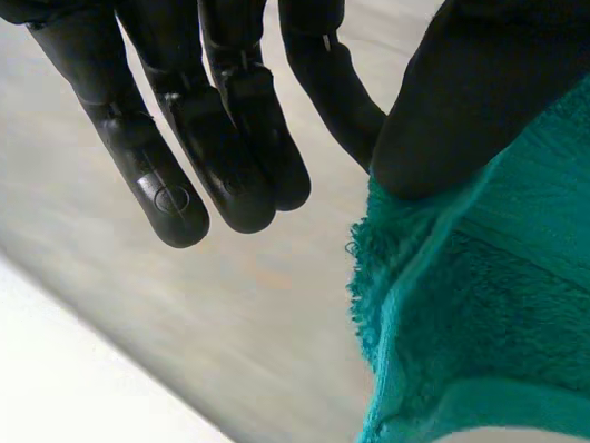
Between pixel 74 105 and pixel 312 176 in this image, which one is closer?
pixel 312 176

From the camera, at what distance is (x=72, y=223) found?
72.8 cm

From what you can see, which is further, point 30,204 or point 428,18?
point 30,204

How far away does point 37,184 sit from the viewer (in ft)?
2.507

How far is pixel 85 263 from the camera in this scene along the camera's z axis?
0.712 meters

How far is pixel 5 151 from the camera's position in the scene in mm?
798

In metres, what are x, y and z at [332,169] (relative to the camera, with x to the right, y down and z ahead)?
(0.049, -0.068, 0.581)

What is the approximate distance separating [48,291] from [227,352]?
1.153 ft

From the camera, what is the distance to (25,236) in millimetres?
764

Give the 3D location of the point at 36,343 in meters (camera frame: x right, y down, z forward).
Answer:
(-0.391, 0.184, 0.646)

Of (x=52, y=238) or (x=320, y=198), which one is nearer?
(x=320, y=198)

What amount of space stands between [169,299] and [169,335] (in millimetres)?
53

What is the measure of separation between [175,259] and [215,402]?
21.4 cm

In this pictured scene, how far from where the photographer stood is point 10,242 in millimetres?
776

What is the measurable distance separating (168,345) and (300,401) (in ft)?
0.709

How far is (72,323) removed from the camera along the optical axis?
0.691 m

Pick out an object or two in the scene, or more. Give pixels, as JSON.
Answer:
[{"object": "towel", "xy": [514, 302]}]

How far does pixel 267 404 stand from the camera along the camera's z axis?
0.580 m
